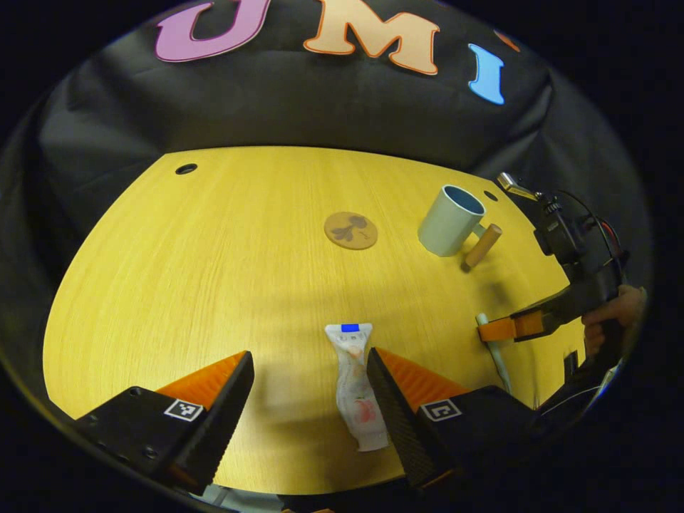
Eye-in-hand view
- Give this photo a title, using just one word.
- Tabletop
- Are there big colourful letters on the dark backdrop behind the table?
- Yes, there are.
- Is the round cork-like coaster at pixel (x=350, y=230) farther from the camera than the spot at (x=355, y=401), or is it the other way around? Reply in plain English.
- My answer is the round cork-like coaster at pixel (x=350, y=230).
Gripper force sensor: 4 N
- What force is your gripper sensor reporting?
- 4 N
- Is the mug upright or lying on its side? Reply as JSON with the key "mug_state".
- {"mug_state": "upright"}
